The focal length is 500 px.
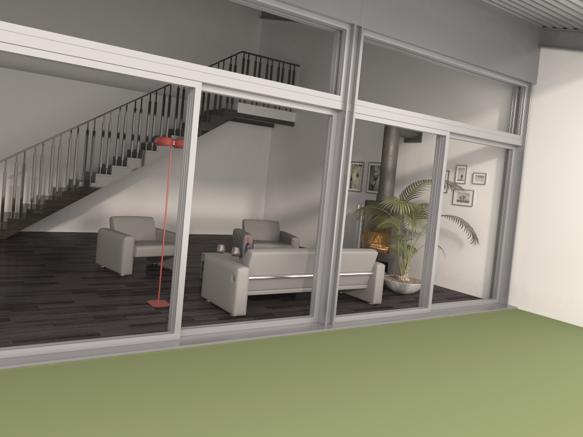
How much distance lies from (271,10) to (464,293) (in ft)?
16.9

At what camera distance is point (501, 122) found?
7.27 metres

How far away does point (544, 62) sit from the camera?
22.3 ft

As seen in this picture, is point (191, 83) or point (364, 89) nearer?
point (191, 83)

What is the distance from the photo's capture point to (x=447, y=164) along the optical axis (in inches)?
316

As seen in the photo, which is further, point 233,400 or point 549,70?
point 549,70

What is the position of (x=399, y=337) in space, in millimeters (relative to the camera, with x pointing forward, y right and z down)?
(5070, 1084, 1389)

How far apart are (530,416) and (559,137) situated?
425 centimetres

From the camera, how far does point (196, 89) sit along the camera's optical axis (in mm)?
4211

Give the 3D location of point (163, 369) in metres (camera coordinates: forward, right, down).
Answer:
(3.72, -0.94, 1.25)

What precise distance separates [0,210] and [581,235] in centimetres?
883

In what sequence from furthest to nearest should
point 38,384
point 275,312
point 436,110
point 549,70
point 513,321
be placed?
point 436,110, point 549,70, point 513,321, point 275,312, point 38,384

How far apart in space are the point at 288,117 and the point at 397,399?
8.68 m

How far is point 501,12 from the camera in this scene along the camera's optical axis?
6308 mm

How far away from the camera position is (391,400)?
354 centimetres

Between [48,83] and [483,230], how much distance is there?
324 inches

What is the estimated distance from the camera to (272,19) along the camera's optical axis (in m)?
12.6

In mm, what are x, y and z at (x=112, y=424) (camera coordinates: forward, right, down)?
(2863, -1016, 1282)

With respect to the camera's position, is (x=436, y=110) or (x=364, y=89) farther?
(x=364, y=89)

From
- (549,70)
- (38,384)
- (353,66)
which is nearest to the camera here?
(38,384)

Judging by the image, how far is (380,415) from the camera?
329cm

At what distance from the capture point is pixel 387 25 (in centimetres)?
526

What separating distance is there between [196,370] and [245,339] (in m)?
0.82
